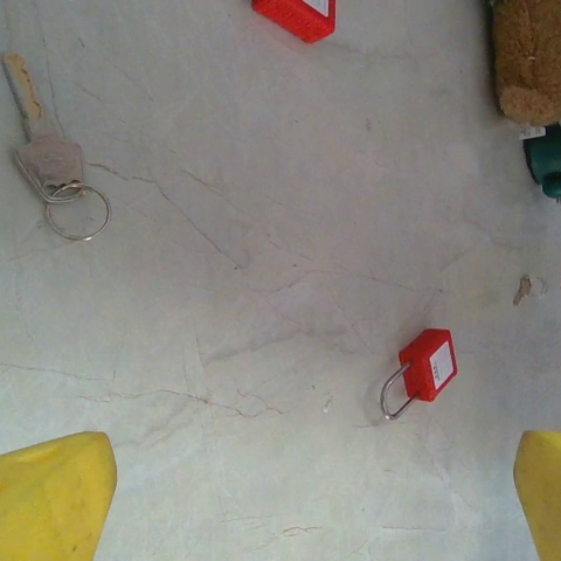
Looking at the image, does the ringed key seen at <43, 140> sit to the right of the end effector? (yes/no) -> no
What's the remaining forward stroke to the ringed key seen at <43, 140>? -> Around 10.4 cm forward.
